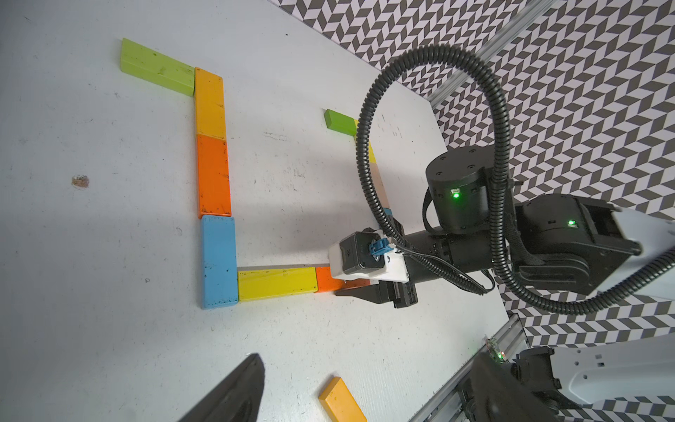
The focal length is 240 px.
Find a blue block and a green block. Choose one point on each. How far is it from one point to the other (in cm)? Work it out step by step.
Blue block: pixel (219, 247), depth ≈ 23.8 cm
Green block: pixel (144, 63), depth ≈ 24.7 cm
Offset in the image plane ≈ 19.7 cm
Depth offset = 24.7 - 23.8 = 0.9 cm
Distance = sqrt(offset in the image plane^2 + depth offset^2) = sqrt(19.7^2 + 0.9^2) = 19.7 cm
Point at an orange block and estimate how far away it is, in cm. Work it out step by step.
Pixel: (212, 148)
Edge pixels: (210, 137), (215, 215)
Apparent size = sqrt((215 - 210)^2 + (215 - 137)^2) = 78 px
Real size ≈ 8.7 cm
Depth = focal length * real size / apparent size = 240 * 8.7 / 78 = 26.8 cm
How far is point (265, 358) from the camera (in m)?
0.246
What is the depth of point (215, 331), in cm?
22.5
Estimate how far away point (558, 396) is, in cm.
34.1
